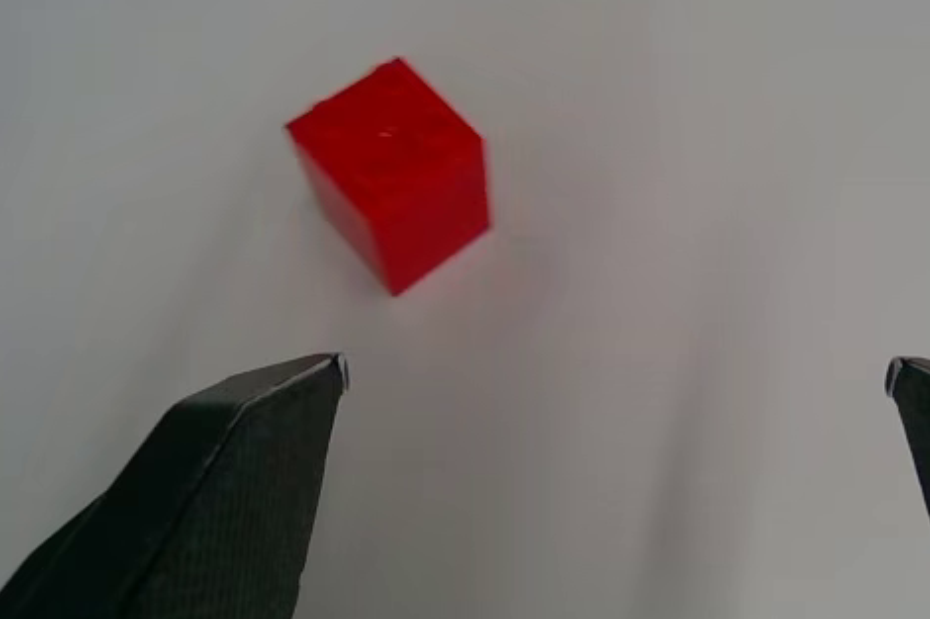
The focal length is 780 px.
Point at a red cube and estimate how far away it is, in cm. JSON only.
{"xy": [392, 173], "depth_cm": 16.5}
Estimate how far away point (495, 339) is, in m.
0.192
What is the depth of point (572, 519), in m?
0.174
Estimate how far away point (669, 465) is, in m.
0.181
